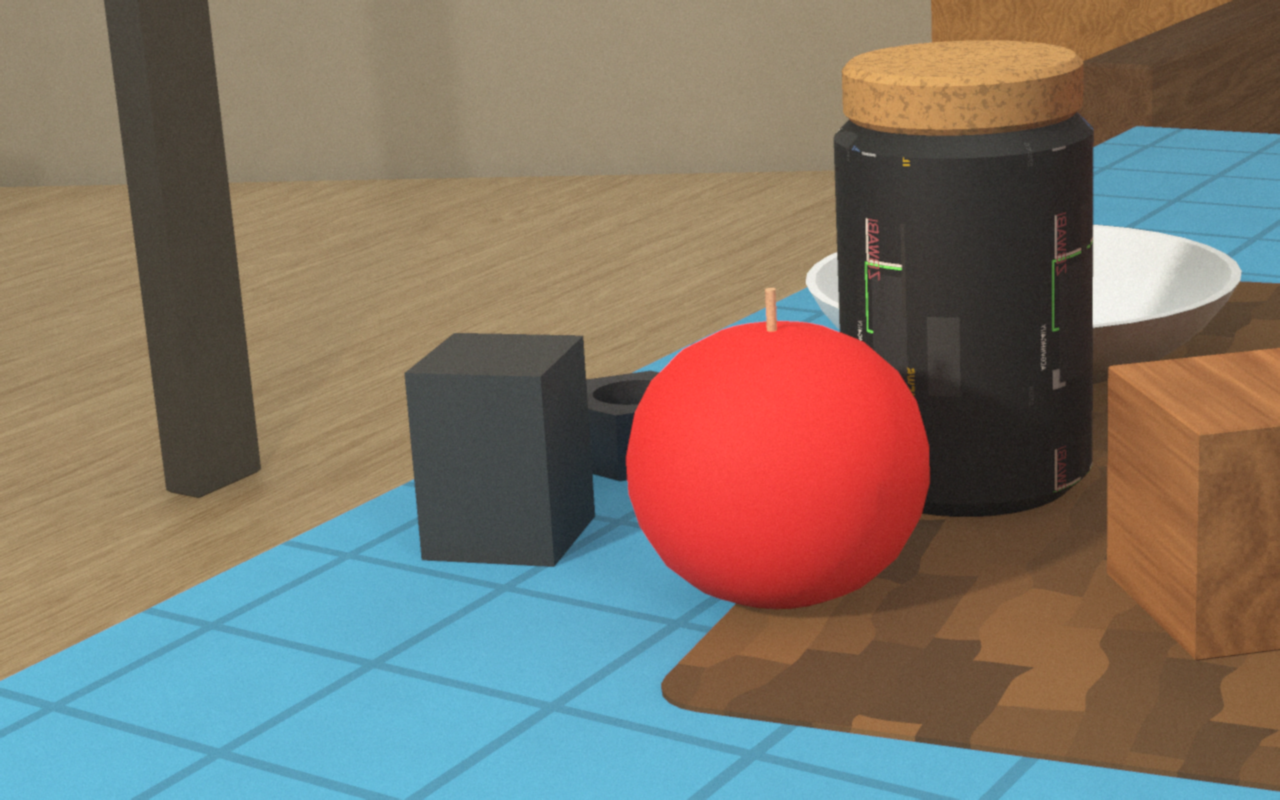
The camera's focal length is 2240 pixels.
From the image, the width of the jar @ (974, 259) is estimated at 0.067 m.
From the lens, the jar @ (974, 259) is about 0.577 m away.
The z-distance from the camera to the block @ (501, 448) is 0.585 m.
